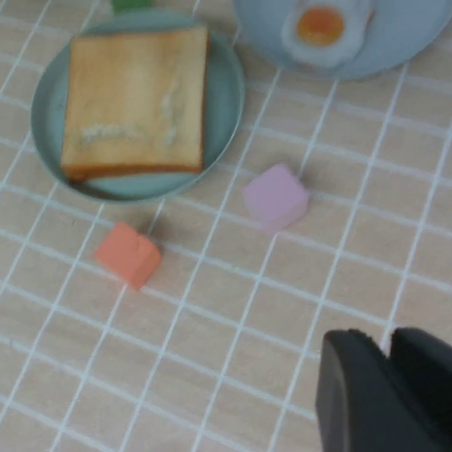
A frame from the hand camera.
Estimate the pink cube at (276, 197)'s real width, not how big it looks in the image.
roughly 4.6 centimeters
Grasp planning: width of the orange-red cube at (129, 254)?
roughly 4.9 centimeters
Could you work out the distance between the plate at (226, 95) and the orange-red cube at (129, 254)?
roughly 17.5 centimeters
